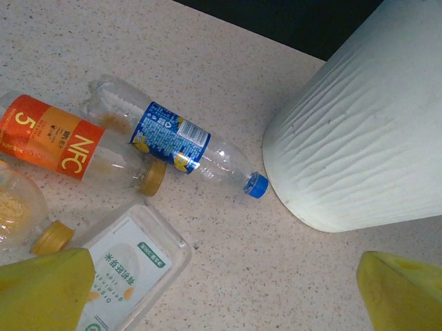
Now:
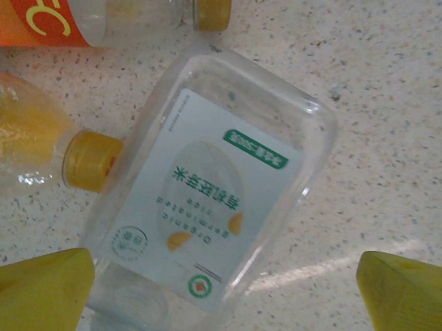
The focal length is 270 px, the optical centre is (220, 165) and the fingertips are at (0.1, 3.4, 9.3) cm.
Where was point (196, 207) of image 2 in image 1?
[109, 279]
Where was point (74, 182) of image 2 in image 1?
[38, 249]
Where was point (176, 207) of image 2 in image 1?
[98, 276]
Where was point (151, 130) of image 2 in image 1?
[104, 230]
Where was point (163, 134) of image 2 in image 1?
[109, 234]
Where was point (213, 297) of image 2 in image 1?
out of view
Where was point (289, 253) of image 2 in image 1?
out of view
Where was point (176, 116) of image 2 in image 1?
[119, 227]
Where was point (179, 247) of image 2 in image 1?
[90, 302]
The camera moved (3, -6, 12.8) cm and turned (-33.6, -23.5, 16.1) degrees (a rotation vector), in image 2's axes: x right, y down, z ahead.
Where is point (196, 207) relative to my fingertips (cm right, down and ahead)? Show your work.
In image 1: (109, 279)
Lens distortion: small
Without the rotation = (109, 279) rotated by (33.6, 23.5, -16.1) degrees = (240, 120)
Disparity in y = 120 - 207 = -87 px
Pixels from centre = 120 - 165 = -45 px
Depth = (focal length · move down - pixels from centre · move ahead) / disparity = (270 · (-6) - (-45) · 12.8) / (-87) = (-1620 - (-576)) / (-87) = -1044 / (-87) = 12.0 cm
Right of the camera = (x - centre x) · depth / focal length = (196 - 220) · 12.0 / 270 = -1.1 cm
Down from the camera = (y - centre y) · depth / focal length = (207 - 165) · 12.0 / 270 = 1.9 cm
From the fingertips = (right, down, depth) - fingertips = (-1.1, 1.9, 12.0) - (0.1, 3.4, 9.3) = (-1.2, -1.5, 2.7) cm
Would the fingertips close on that exact spot? no
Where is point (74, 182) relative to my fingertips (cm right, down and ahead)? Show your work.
In image 1: (38, 249)
Lens distortion: small
Without the rotation = (38, 249) rotated by (33.6, 23.5, -16.1) degrees = (178, 111)
Disparity in x = 178 - 74 = 104 px
Pixels from centre = 178 - 220 = -42 px
Depth = (focal length · move right - pixels from centre · move ahead) / disparity = (270 · 3 - (-42) · 12.8) / 104 = (810 - (-537.6)) / 104 = 1347.6 / 104 = 13.0 cm
Right of the camera = (x - centre x) · depth / focal length = (74 - 220) · 13.0 / 270 = -7.0 cm
Down from the camera = (y - centre y) · depth / focal length = (182 - 165) · 13.0 / 270 = 0.8 cm
From the fingertips = (right, down, depth) - fingertips = (-7.0, 0.8, 13.0) - (0.1, 3.4, 9.3) = (-7.1, -2.6, 3.7) cm
Would the fingertips close on that exact spot? no
